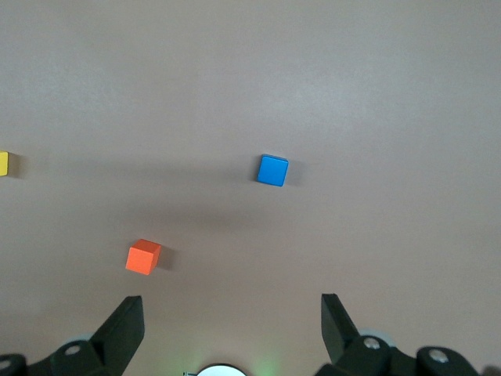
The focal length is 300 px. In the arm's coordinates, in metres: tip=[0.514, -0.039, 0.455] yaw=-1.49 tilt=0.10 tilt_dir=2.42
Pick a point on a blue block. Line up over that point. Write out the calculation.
Blue block: pixel (272, 174)
Where the gripper would land: (259, 180)
Error right in the picture ≈ 0.023 m
Error up in the picture ≈ 0.013 m
Picture right, in the arm's axes = (cos(yaw), sin(yaw)) = (cos(-1.49), sin(-1.49)) = (0.081, -0.997)
Picture up, in the arm's axes = (-sin(yaw), cos(yaw)) = (0.997, 0.081)
Move = error right * picture right + error up * picture up = 0.023 * (0.081, -0.997) + 0.013 * (0.997, 0.081) = (0.015, -0.022) m
Target = tip + move = (0.514, -0.039) + (0.015, -0.022) = (0.529, -0.061) m
Length of the move = sqrt(0.015^2 + (-0.022)^2) = 0.027 m
Lined up already (within 0.02 m)? 0.027 >= 0.02, so no
